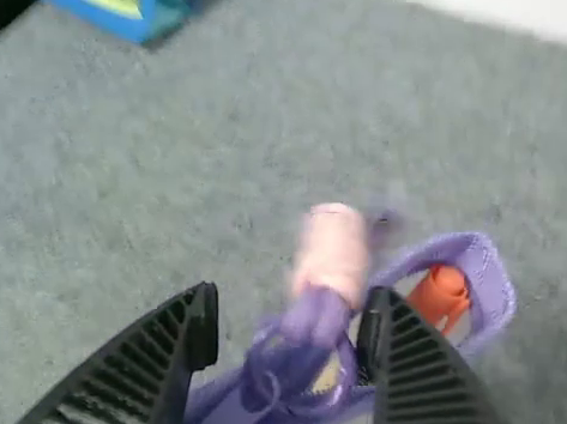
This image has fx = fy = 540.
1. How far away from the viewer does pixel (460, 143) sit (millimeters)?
400 millimeters from the camera.
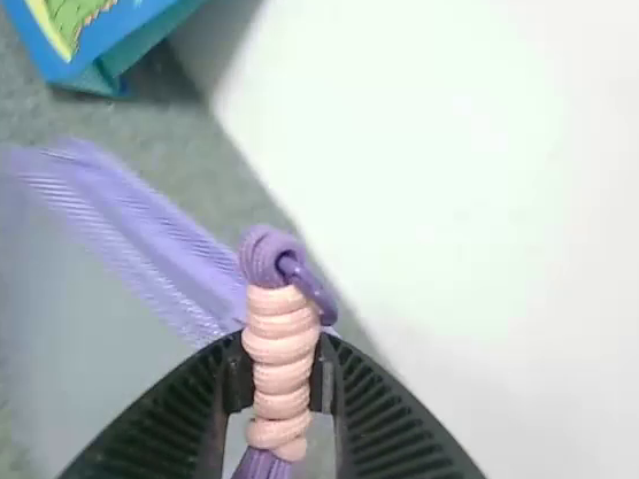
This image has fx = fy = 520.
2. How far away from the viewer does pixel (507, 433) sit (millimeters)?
430 millimeters from the camera.
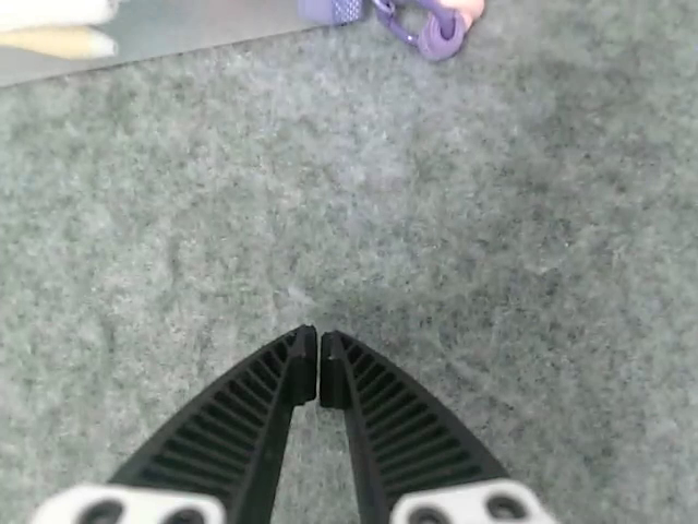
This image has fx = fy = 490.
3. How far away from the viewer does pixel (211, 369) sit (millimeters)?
158 millimeters from the camera.
